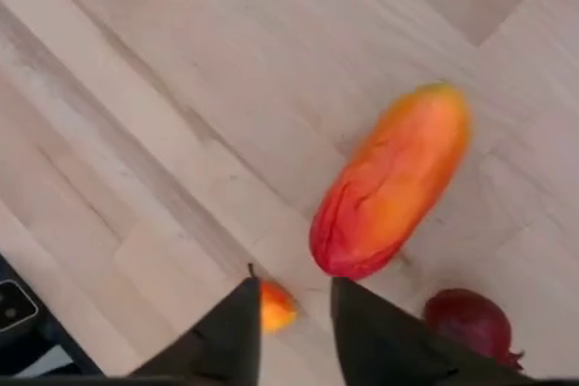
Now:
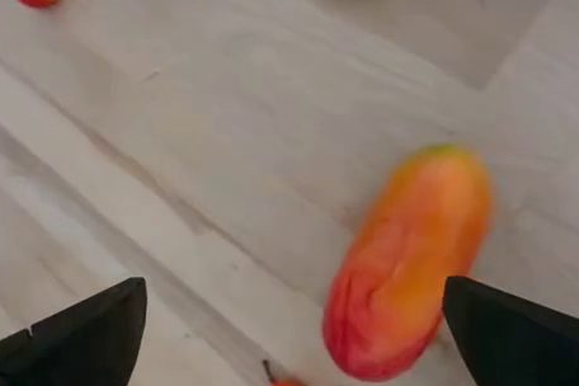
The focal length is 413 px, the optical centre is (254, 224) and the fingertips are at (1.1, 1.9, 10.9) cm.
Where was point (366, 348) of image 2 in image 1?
[347, 250]
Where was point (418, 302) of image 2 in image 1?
[396, 214]
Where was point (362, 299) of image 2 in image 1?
[351, 207]
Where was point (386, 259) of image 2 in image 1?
[376, 177]
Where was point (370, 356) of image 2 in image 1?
[349, 257]
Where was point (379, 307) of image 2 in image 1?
[363, 216]
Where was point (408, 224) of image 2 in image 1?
[398, 149]
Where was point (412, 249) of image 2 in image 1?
[398, 170]
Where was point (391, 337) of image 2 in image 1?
[370, 241]
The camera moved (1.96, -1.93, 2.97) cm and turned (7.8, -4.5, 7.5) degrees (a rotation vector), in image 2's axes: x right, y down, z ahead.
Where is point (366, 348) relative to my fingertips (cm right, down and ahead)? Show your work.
In image 1: (347, 250)
Lens distortion: small
Without the rotation = (347, 250) rotated by (-7.8, 4.5, -7.5) degrees = (390, 293)
Shift in y = 293 - 348 = -55 px
Pixels from centre = 293 - 224 = 69 px
Depth = (focal length * move down - pixels from centre * move ahead) / shift = (413 * (-1.93) - 69 * 2.97) / (-55) = (-797.09 - 204.93) / (-55) = -1002.02 / (-55) = 18.2 cm
Right of the camera = (x - centre x) * depth / focal length = (366 - 254) * 18.2 / 413 = 4.9 cm
Down from the camera = (y - centre y) * depth / focal length = (348 - 224) * 18.2 / 413 = 5.5 cm
Offset = (right, down, depth) - fingertips = (4.9, 5.5, 18.2) - (1.1, 1.9, 10.9) = (3.8, 3.6, 7.3) cm
Between the fingers? no
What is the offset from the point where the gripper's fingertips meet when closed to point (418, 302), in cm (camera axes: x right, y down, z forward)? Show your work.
In image 1: (396, 214)
Lens distortion: small
Without the rotation = (396, 214) rotated by (-7.8, 4.5, -7.5) degrees = (435, 250)
Shift in y = 250 - 302 = -52 px
Pixels from centre = 250 - 224 = 26 px
Depth = (focal length * move down - pixels from centre * move ahead) / shift = (413 * (-1.93) - 26 * 2.97) / (-52) = (-797.09 - 77.22) / (-52) = -874.31 / (-52) = 16.8 cm
Right of the camera = (x - centre x) * depth / focal length = (418 - 254) * 16.8 / 413 = 6.7 cm
Down from the camera = (y - centre y) * depth / focal length = (302 - 224) * 16.8 / 413 = 3.2 cm
Offset = (right, down, depth) - fingertips = (6.7, 3.2, 16.8) - (1.1, 1.9, 10.9) = (5.6, 1.3, 5.9) cm
Between the fingers? no
